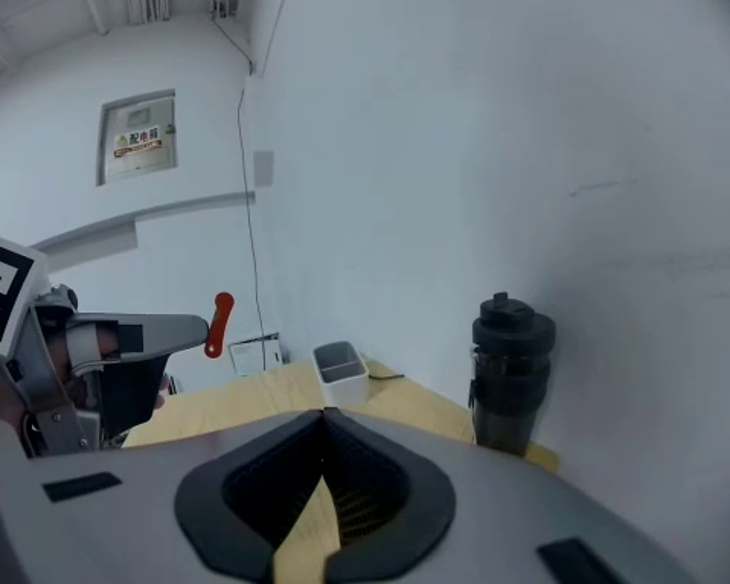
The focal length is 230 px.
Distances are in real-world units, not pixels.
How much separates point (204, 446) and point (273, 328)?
4.074ft

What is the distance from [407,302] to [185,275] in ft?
3.67

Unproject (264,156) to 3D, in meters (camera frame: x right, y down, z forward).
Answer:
(-0.485, -0.693, 0.993)

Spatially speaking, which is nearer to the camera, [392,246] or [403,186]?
[403,186]

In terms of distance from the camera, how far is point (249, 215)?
3.615 ft

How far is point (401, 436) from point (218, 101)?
1650 millimetres

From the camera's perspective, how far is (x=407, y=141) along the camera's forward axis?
0.34 meters

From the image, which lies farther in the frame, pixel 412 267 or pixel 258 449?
pixel 412 267

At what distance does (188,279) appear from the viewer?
0.96 m

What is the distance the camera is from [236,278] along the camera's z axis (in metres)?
1.09

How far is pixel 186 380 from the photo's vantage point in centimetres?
97.5

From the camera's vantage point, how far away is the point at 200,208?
96.4 centimetres

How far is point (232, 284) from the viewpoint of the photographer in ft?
3.54

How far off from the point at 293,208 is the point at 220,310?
792 mm

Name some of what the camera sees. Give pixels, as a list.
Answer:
- box [339, 366]

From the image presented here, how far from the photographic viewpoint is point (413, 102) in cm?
30.6

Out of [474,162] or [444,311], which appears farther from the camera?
[444,311]

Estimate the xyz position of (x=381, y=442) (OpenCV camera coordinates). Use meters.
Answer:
(0.007, 0.054, 0.075)
